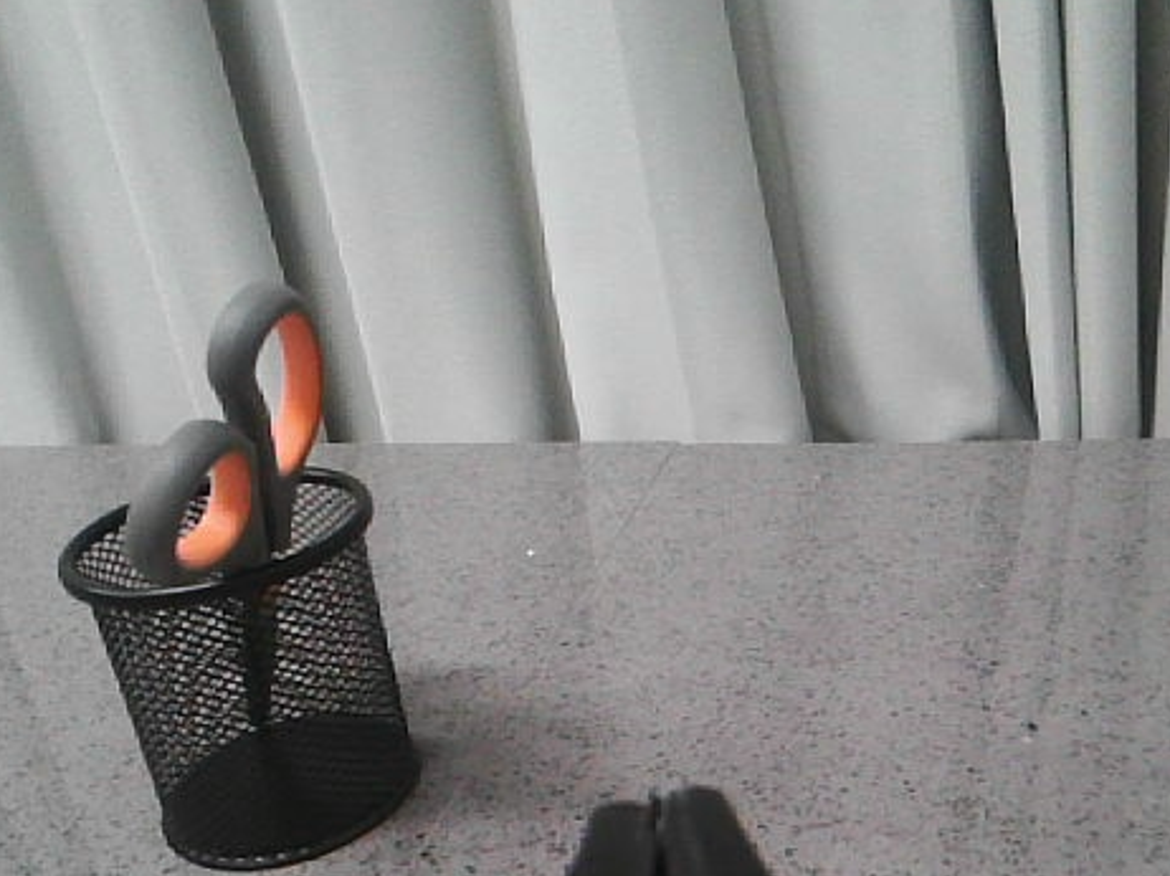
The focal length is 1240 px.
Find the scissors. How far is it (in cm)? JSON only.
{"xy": [254, 456], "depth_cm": 30.4}
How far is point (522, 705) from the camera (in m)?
0.442
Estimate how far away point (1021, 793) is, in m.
0.369
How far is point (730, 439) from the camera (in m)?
0.669
